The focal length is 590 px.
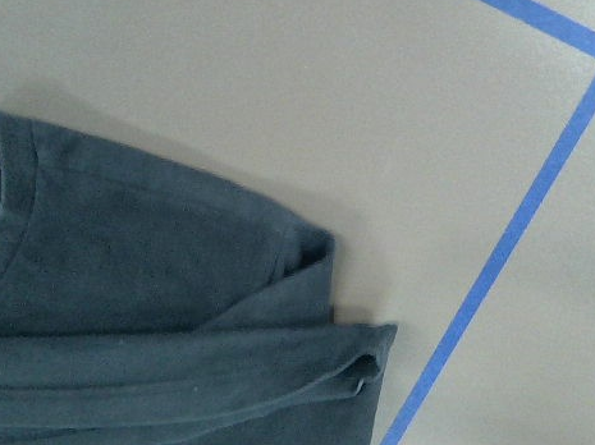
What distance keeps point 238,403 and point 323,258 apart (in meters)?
0.094

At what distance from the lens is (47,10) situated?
0.883 ft

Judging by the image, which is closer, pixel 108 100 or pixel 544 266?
pixel 108 100

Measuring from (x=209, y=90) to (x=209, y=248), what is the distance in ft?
0.265

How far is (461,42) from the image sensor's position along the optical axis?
283 millimetres

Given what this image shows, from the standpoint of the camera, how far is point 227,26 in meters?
0.275

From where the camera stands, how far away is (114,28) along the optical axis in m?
0.273

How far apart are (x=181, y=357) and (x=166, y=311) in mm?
26

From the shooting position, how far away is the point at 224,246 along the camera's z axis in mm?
308

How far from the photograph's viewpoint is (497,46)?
285mm

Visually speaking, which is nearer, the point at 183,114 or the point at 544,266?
the point at 183,114

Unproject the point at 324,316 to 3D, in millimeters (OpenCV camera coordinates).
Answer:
(15, 51, 321)

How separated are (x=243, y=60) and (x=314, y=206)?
0.081m

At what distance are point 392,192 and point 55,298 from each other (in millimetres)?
183

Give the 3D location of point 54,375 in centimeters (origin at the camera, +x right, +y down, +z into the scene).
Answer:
(-12.9, 8.1, 31.1)

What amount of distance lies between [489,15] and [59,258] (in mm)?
243

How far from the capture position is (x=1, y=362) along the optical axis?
308 mm

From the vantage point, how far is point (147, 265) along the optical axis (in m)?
0.307

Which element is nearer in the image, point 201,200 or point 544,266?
point 201,200

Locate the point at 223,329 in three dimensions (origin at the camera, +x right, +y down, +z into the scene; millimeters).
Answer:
(-40, 57, 316)

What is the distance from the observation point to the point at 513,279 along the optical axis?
0.329 metres
